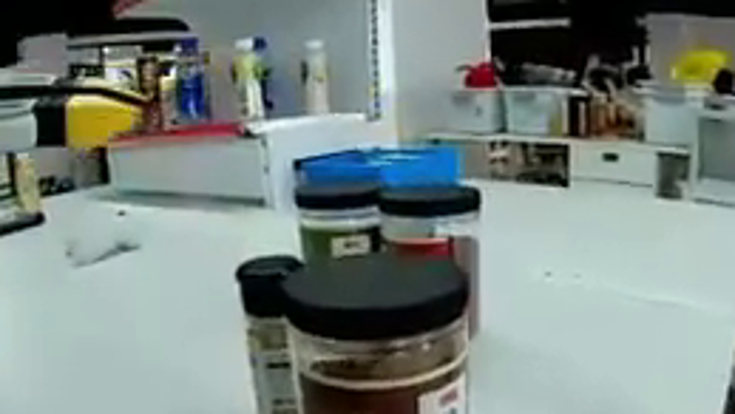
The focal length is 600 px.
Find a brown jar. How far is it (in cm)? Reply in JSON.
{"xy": [376, 321], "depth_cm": 23.5}
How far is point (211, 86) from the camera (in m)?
1.288
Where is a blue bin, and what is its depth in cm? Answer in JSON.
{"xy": [432, 165], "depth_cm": 114.0}
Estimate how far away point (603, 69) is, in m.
5.979
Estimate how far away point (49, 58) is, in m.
5.427
